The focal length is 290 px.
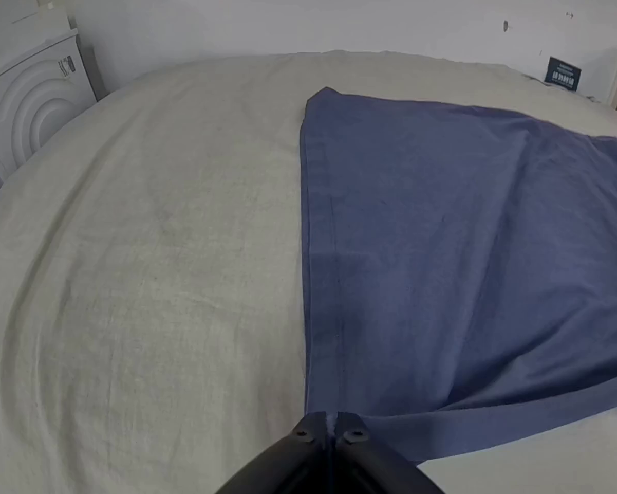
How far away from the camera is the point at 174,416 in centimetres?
14.1

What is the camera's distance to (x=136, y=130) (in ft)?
1.44

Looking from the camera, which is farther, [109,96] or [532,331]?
[109,96]

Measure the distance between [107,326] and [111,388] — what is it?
0.05 m

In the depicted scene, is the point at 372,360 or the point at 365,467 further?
the point at 372,360

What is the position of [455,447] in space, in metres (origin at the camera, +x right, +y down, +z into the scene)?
(0.073, 0.099, 0.109)

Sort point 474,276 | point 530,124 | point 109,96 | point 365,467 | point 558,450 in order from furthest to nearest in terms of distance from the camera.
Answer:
point 109,96 > point 530,124 > point 474,276 > point 558,450 > point 365,467

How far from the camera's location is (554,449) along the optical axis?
101 mm

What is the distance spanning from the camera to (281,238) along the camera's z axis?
0.23 meters

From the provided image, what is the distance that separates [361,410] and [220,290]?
0.12m

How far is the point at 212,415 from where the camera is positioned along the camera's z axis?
0.14m

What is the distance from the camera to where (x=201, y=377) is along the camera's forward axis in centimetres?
15.7

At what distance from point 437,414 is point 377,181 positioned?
0.21 metres

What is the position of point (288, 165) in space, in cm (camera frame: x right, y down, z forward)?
(-2.1, -8.6, 29.9)

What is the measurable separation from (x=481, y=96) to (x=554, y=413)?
22.87 inches

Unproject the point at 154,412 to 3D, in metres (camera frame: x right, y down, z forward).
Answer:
(-0.097, 0.097, 0.143)

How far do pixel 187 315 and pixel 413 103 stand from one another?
1.425ft

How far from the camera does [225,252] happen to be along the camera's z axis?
0.22 meters

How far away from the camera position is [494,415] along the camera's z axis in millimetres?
114

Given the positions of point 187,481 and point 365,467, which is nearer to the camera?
point 365,467

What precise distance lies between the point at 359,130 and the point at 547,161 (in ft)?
0.88

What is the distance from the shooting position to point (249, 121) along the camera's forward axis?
0.39 metres

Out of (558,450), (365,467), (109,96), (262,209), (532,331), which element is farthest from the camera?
(109,96)
